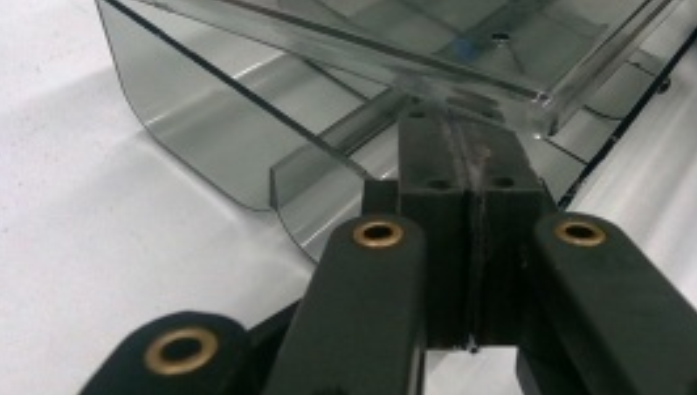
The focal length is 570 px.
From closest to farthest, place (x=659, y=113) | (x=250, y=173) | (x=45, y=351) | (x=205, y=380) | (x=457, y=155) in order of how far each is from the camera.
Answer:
(x=205, y=380)
(x=457, y=155)
(x=45, y=351)
(x=250, y=173)
(x=659, y=113)

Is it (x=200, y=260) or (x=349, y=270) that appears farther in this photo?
(x=200, y=260)

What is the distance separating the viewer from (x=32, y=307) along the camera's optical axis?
140 millimetres

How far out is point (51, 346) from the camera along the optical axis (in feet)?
0.442

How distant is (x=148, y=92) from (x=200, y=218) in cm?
4.0

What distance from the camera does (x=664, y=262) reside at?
0.544 ft

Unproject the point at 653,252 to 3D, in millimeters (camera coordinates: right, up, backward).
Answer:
(95, -17, -168)

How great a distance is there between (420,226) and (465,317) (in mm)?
16

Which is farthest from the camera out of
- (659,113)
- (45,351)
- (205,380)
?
(659,113)

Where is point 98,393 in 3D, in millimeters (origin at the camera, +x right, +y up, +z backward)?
(-24, -19, -59)

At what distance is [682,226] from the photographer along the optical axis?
17.6 cm

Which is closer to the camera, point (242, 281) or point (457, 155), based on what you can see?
point (457, 155)

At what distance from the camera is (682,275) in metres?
0.163

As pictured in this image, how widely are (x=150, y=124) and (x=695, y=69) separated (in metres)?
0.224

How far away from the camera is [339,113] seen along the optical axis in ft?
0.631

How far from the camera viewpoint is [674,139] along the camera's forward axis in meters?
0.204

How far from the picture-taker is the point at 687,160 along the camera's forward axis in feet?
0.646

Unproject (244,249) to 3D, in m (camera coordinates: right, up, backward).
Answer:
(-0.027, -0.014, -0.156)

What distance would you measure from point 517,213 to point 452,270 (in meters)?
0.013

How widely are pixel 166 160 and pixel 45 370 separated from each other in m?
0.065

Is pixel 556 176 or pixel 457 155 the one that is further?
pixel 556 176

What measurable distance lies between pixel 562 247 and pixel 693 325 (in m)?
0.019

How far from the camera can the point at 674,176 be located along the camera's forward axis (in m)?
0.191
